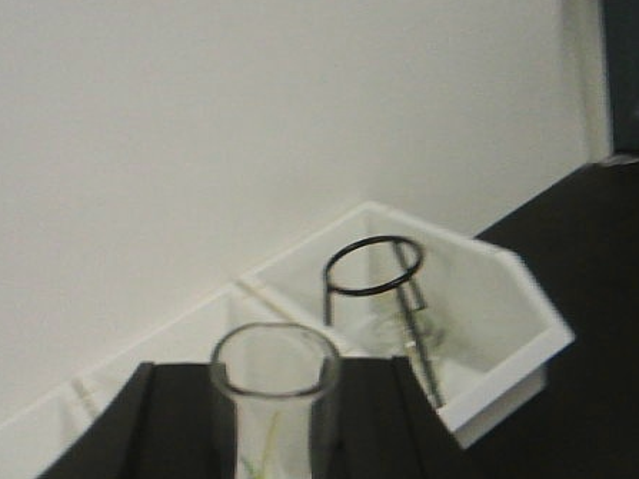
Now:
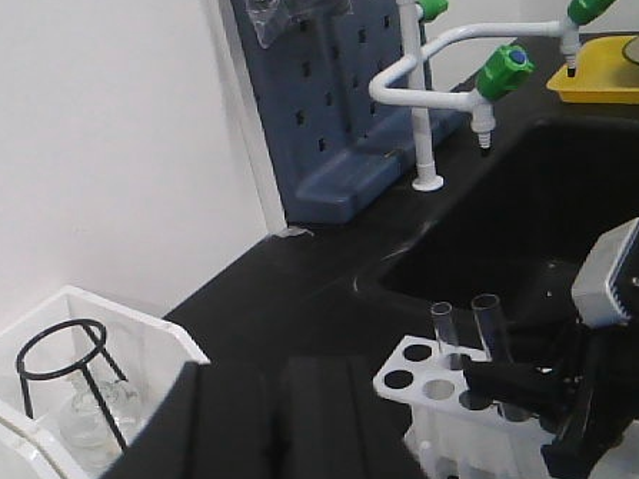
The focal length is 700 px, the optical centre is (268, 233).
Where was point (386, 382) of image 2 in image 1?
out of view
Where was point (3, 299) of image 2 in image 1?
[304, 207]
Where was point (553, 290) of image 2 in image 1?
out of view
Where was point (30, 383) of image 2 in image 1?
[333, 297]
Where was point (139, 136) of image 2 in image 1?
[457, 34]
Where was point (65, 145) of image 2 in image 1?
[379, 40]
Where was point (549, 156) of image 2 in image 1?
out of view
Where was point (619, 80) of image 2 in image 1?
out of view
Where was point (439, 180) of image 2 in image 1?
out of view
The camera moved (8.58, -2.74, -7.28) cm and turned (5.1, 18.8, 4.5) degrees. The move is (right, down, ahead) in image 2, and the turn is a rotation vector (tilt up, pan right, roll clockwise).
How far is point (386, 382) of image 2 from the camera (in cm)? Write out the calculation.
In image 1: out of view, so can't triangulate
Depth ~ 56.0 cm
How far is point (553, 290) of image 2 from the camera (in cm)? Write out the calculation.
In image 1: out of view, so can't triangulate
Depth ~ 109.5 cm
